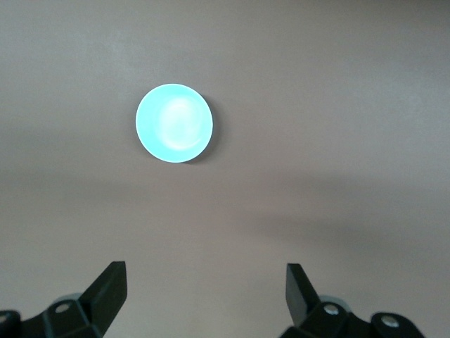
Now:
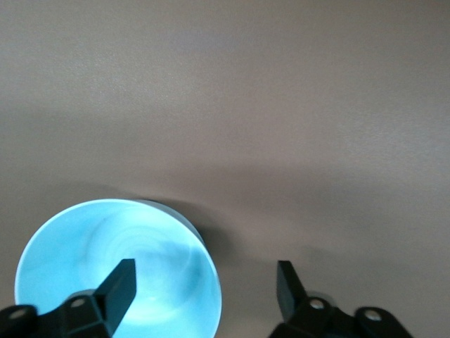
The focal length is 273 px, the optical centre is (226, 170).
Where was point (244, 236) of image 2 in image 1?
[221, 106]
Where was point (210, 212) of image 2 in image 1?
[206, 96]
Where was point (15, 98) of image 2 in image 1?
[121, 52]
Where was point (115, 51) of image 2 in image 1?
[161, 28]
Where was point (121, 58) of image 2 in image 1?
[164, 31]
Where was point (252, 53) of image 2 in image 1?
[219, 24]
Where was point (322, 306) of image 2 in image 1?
on the gripper
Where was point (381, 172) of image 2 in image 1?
[279, 73]
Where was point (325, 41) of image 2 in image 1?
[250, 15]
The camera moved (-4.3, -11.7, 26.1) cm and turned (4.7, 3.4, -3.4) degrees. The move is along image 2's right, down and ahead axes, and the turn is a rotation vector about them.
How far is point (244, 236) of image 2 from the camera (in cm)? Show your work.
Match in image 1: (221, 106)
Lens distortion: small
With the camera's turn undone = (221, 106) rotated by (-4.7, -3.4, 3.4) degrees = (208, 128)
Disparity in y = 128 - 236 = -108 px
Pixels from centre = 128 - 170 = -42 px
Depth = (focal length * move down - pixels from centre * move ahead) / disparity = (273 * (-11.7) - (-42) * 26.1) / (-108) = (-3194.1 - (-1096.2)) / (-108) = -2097.9 / (-108) = 19.4 cm
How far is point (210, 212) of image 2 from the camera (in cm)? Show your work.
Match in image 1: (206, 96)
Lens distortion: small
With the camera's turn undone = (206, 96) rotated by (-4.7, -3.4, 3.4) degrees = (194, 118)
Disparity in y = 118 - 212 = -94 px
Pixels from centre = 118 - 170 = -52 px
Depth = (focal length * move down - pixels from centre * move ahead) / disparity = (273 * (-11.7) - (-52) * 26.1) / (-94) = (-3194.1 - (-1357.2)) / (-94) = -1836.9 / (-94) = 19.5 cm
